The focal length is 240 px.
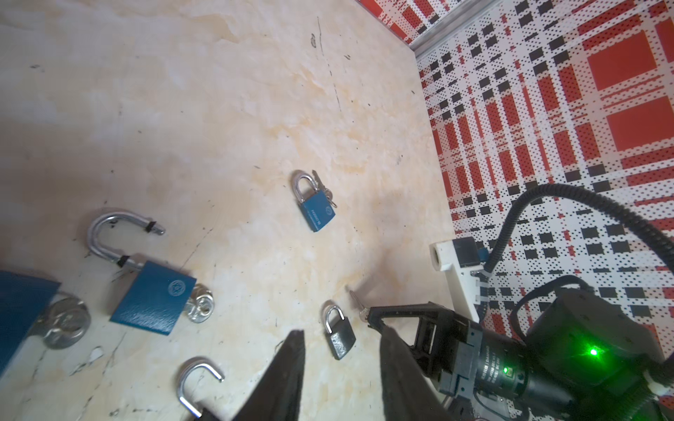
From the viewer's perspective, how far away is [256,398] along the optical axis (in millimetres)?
61

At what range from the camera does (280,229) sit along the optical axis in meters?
0.249

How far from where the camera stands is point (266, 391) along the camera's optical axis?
63 mm

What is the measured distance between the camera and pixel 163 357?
165 millimetres

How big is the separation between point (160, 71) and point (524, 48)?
68.3cm

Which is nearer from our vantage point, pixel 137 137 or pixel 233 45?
pixel 137 137

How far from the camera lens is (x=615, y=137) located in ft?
1.448

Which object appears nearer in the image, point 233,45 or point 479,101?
point 233,45

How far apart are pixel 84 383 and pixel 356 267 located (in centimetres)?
24.7

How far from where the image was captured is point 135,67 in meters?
0.188

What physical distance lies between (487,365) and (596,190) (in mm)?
469

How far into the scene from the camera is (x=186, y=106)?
20.9 centimetres

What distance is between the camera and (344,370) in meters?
0.269

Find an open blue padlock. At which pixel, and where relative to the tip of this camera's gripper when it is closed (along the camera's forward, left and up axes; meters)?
(153, 291), offset (0.063, 0.125, -0.001)

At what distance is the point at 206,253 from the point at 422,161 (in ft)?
1.525

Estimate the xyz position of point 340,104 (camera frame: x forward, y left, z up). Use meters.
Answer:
(0.363, 0.002, 0.148)

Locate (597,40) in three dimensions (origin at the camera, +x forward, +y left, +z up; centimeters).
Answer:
(45.1, -48.6, 29.9)
